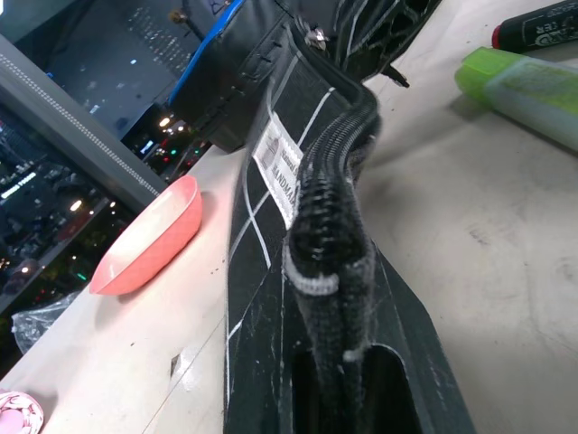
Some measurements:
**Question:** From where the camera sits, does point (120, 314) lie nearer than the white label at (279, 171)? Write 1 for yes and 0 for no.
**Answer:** 0

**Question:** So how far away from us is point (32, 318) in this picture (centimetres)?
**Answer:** approximately 73.1 cm

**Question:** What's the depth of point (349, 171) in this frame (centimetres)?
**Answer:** approximately 7.1 cm

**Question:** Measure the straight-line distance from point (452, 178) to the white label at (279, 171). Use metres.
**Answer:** approximately 0.078 m

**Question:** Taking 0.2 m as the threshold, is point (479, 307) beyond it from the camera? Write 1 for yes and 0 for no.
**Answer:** 0

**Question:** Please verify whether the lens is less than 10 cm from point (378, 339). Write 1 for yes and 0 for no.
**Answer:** 1

